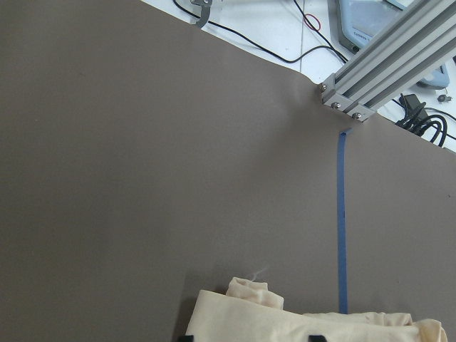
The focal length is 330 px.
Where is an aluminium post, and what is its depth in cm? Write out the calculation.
Location: (385, 64)
Edges: (376, 35), (414, 83)
Apparent size = √((414 - 376)² + (83 - 35)²) = 61 px
True size ≈ 6.6 cm
Distance = focal length · true size / apparent size = 330 · 6.6 / 61 = 35.7 cm
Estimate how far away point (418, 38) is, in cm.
30.6
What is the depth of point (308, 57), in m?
0.611
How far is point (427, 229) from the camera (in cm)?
39.5
